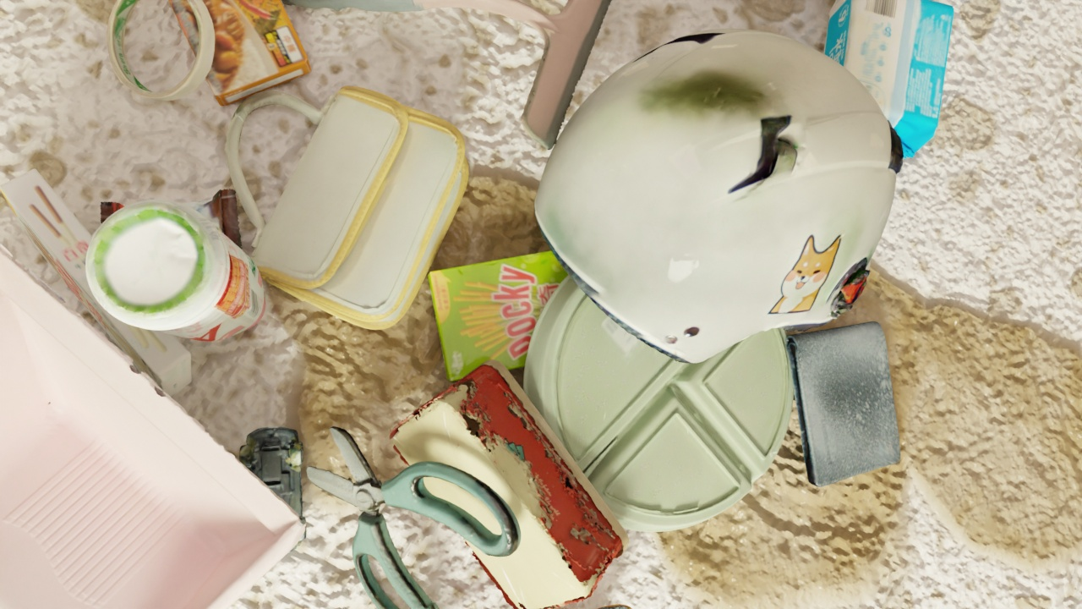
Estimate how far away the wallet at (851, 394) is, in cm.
62.4
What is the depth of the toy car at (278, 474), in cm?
55.5
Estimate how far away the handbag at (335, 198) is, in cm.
57.4
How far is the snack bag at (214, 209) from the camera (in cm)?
55.9
